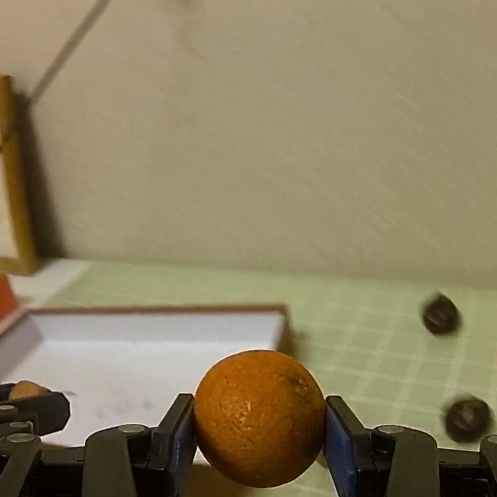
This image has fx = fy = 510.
Please check if the large orange near (259, 405)'s width goes beyond 0.5 inches.
Answer: yes
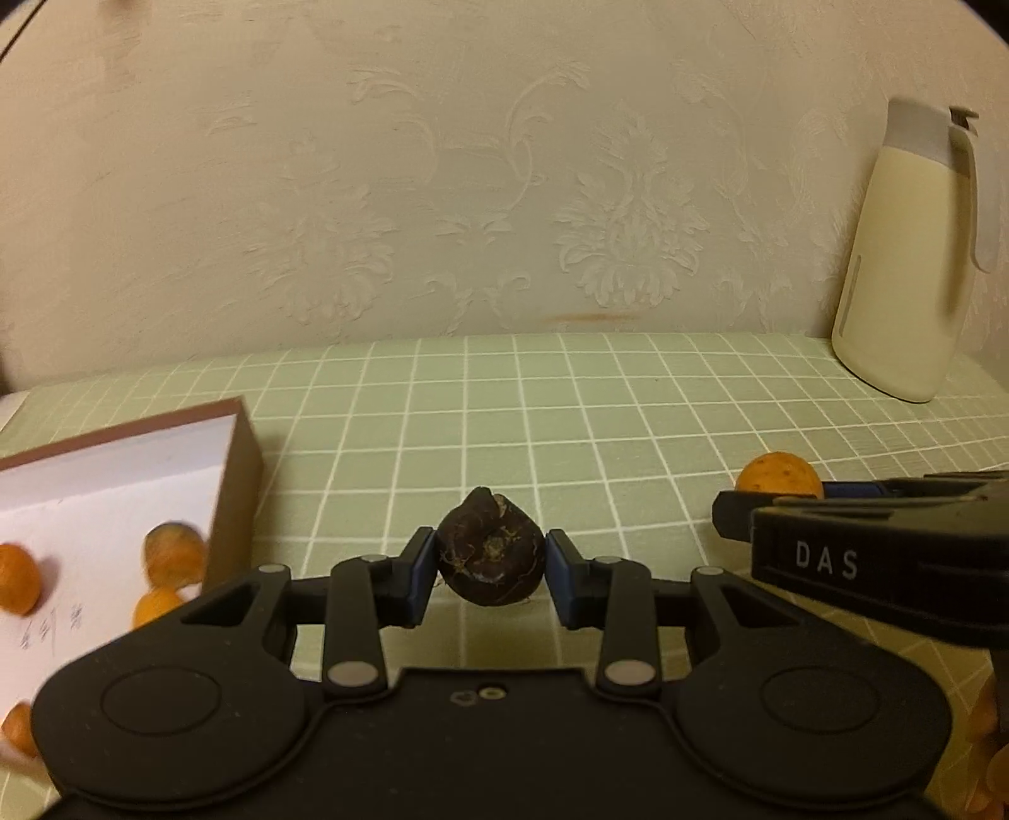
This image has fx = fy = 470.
Please check if the dark wrinkled fruit's width goes beyond 0.6 inches.
Answer: yes
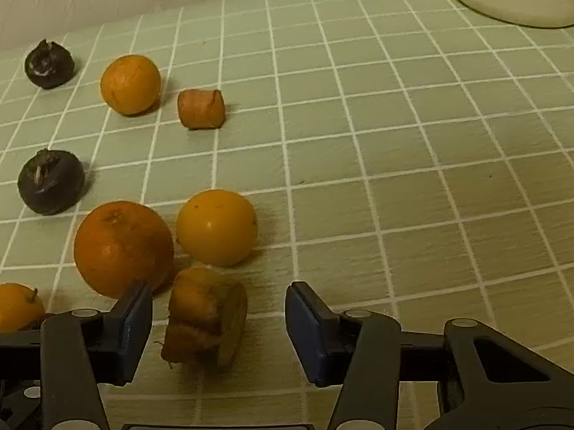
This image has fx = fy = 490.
Please check if the smaller yellow-orange fruit near (130, 83)'s width goes beyond 3 inches.
Answer: no
